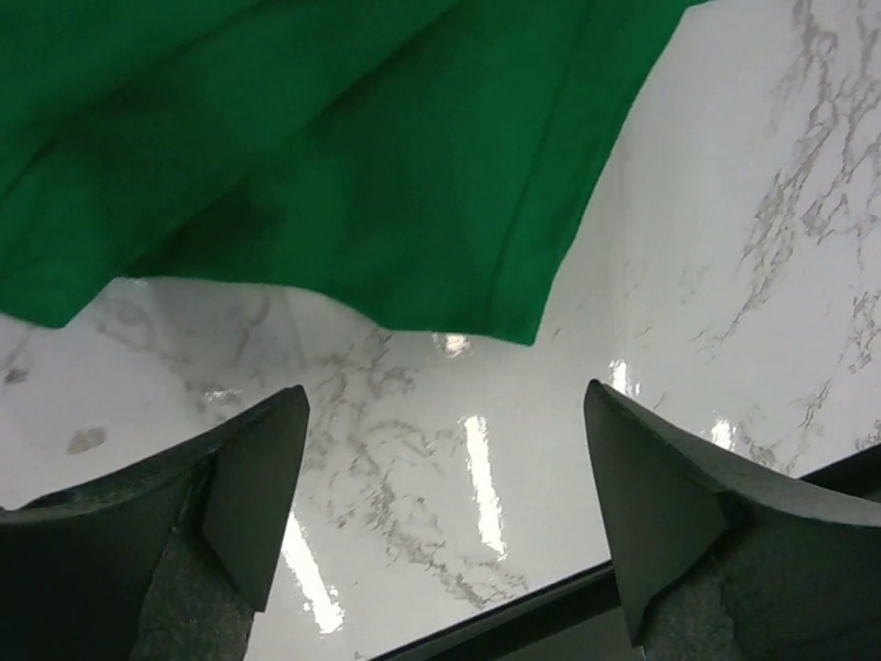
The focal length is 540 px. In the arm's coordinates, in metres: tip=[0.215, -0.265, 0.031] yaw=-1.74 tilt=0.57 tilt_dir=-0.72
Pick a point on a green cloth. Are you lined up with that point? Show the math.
Green cloth: at (393, 157)
Going straight down, the gripper lands at: (420, 367)
Offset right in the picture ≈ -0.007 m
Offset up in the picture ≈ 0.064 m
Picture right, in the arm's axes = (cos(yaw), sin(yaw)) = (cos(-1.74), sin(-1.74)) = (-0.168, -0.986)
Picture up, in the arm's axes = (-sin(yaw), cos(yaw)) = (0.986, -0.168)
Move = offset right × picture right + offset up × picture up = -0.007 × (-0.168, -0.986) + 0.064 × (0.986, -0.168) = (0.064, -0.004) m
Goal = tip + move = (0.215, -0.265) + (0.064, -0.004) = (0.279, -0.269) m
Distance to move = √(0.064² + (-0.004)²) = 0.064 m
Lined up (within 0.02 m)? 0.064 ≥ 0.02, so no
